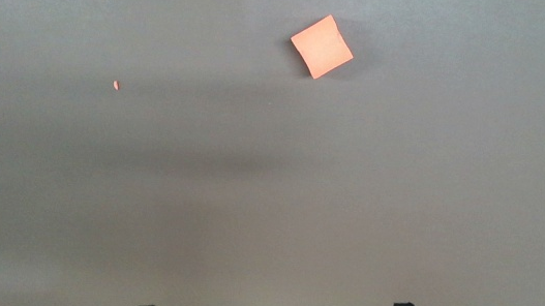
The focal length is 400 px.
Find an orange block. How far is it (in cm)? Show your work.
Position in the image: (322, 47)
Endpoints: (310, 25), (333, 69)
Span in pixels = √((333 − 310)² + (69 − 25)²) = 50 px
Real span ≈ 6.8 cm
Depth = focal length × real span ÷ span in pixels = 400 × 6.8 ÷ 50 = 54.4 cm
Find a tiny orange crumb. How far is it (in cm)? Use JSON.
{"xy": [115, 85], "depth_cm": 59.8}
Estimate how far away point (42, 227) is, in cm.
68.0
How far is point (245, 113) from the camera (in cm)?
60.5
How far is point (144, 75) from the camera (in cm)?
59.2
